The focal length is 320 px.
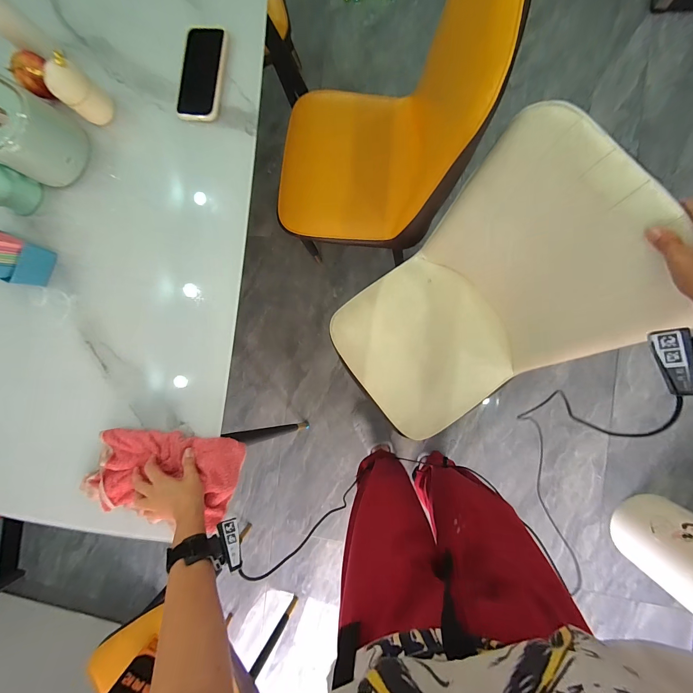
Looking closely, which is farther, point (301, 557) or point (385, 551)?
point (301, 557)

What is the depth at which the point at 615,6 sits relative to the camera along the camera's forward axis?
43.46 inches

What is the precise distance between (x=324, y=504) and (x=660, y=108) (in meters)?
1.842

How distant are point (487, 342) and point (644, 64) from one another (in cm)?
120.8

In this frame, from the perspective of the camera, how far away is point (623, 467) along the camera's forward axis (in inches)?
44.30

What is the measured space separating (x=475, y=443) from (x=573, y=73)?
1.382 meters

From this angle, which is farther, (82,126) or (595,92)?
(595,92)

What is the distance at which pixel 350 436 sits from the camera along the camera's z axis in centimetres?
125.2

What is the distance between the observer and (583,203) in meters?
0.412

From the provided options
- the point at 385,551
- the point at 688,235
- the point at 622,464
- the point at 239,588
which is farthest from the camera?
the point at 239,588

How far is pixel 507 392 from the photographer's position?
116.6cm

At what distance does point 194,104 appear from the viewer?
561mm

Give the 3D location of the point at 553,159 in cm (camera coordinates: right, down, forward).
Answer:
(26.2, -23.7, 40.4)

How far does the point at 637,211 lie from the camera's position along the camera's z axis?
0.368 m

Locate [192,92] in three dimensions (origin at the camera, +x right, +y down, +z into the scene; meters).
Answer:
(-0.271, -0.448, 0.561)

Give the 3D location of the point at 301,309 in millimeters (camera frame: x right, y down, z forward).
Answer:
(-180, -147, 1280)

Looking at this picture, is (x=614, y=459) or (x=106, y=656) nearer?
(x=106, y=656)

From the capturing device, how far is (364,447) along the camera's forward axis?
48.16 inches

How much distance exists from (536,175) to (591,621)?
149.0 cm

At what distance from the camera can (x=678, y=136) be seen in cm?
106.1

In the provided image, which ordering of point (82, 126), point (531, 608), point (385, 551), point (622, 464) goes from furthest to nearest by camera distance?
point (622, 464) > point (82, 126) > point (385, 551) > point (531, 608)

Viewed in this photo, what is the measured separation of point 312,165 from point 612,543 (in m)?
1.584

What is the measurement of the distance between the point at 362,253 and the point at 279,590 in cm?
138.7
